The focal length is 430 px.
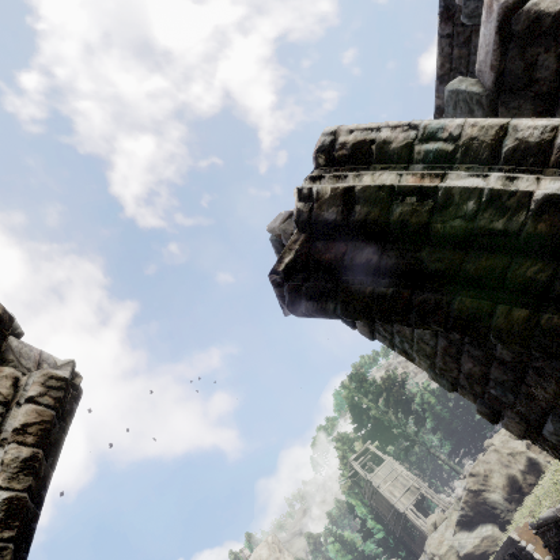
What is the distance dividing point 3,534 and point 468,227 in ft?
7.19

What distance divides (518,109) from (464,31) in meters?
6.98

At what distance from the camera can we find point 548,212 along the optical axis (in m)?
1.64

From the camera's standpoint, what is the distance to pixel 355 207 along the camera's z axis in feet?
6.32

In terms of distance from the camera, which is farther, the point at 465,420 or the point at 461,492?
the point at 465,420

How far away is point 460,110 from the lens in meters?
3.75

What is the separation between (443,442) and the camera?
49.5 meters

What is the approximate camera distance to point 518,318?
1755 mm

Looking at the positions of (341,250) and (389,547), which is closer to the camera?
(341,250)

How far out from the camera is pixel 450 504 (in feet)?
103

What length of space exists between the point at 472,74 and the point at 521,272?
372 inches

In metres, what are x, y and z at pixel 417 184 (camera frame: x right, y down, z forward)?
(0.57, -0.40, 1.79)

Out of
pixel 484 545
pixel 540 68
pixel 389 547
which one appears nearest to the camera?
pixel 540 68

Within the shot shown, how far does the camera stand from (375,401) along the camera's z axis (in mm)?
48056

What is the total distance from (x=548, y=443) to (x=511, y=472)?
26658mm

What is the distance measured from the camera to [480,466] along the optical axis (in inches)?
1125

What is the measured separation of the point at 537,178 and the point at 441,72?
9.72 metres

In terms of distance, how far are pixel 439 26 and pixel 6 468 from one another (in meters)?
10.7

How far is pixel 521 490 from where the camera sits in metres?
28.0

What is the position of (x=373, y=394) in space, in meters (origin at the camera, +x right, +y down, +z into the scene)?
(10.22, 12.39, 48.37)

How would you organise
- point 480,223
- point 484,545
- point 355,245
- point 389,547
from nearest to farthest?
point 480,223 < point 355,245 < point 484,545 < point 389,547

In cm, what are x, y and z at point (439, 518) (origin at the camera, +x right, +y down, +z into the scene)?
(1092, 1616, 3063)

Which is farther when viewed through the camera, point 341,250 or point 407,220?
point 341,250
